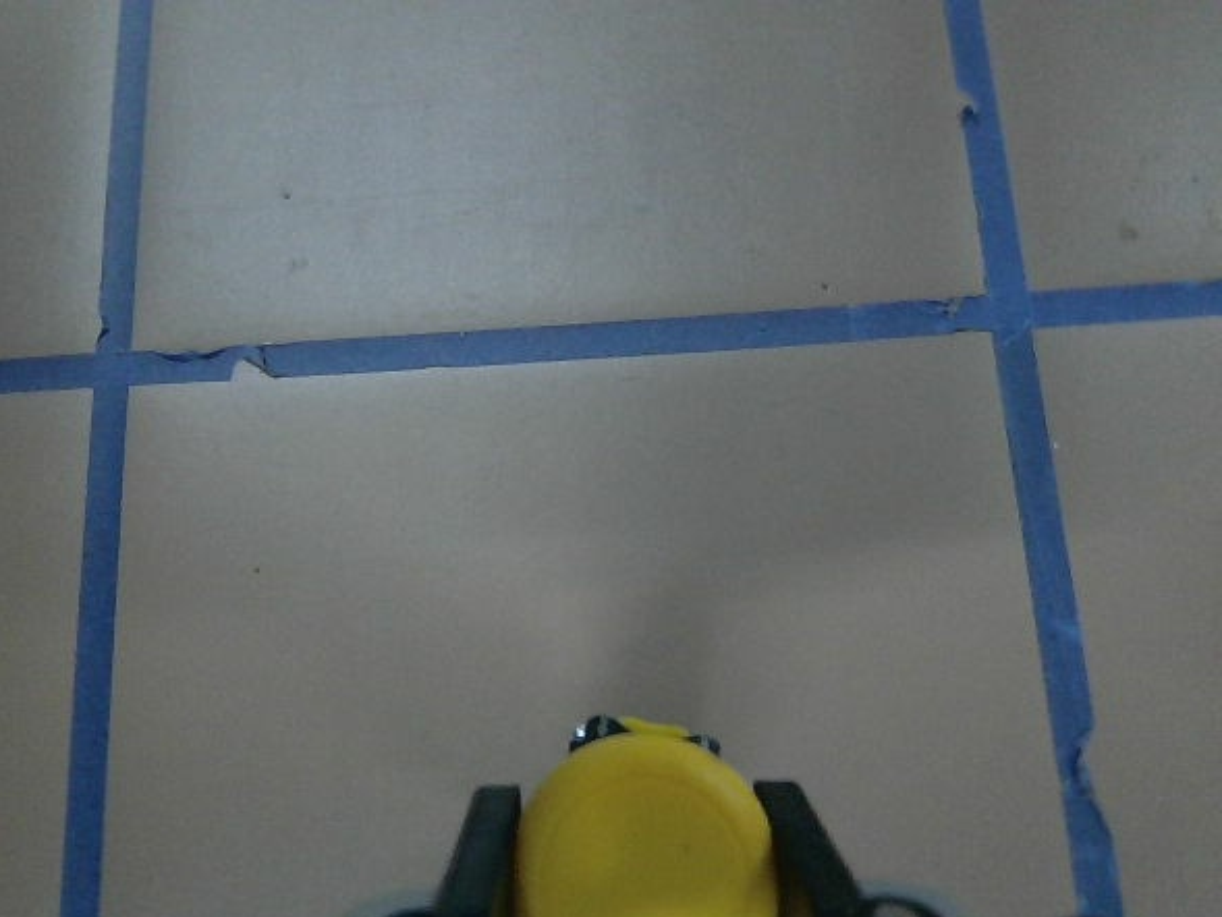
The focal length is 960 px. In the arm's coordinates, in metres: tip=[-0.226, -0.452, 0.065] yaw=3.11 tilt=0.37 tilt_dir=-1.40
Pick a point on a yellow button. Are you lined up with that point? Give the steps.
Yellow button: pixel (648, 897)
Where the gripper would land: (635, 852)
Gap right in the picture ~ 0.002 m
Gap up in the picture ~ -0.005 m
Picture right, in the arm's axes = (cos(yaw), sin(yaw)) = (cos(3.11), sin(3.11)) = (-1.000, 0.032)
Picture up, in the arm's axes = (-sin(yaw), cos(yaw)) = (-0.032, -1.000)
Move = gap right * picture right + gap up * picture up = 0.002 * (-1.000, 0.032) + (-0.005) * (-0.032, -1.000) = (-0.002, 0.005) m
Target = tip + move = (-0.226, -0.452) + (-0.002, 0.005) = (-0.228, -0.447) m
Length of the move = sqrt((-0.002)**2 + 0.005**2) = 0.005 m
Lined up (within 0.02 m)? 0.005 < 0.02, so yes
